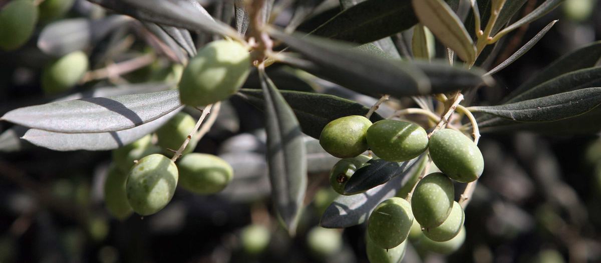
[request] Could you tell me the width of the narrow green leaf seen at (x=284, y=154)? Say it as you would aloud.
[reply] eleven millimetres
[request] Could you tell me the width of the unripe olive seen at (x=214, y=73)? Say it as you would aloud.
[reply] fifteen millimetres
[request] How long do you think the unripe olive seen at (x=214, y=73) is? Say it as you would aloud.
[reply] twenty-two millimetres
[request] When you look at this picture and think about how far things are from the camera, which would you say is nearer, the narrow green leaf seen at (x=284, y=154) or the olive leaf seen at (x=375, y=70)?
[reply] the olive leaf
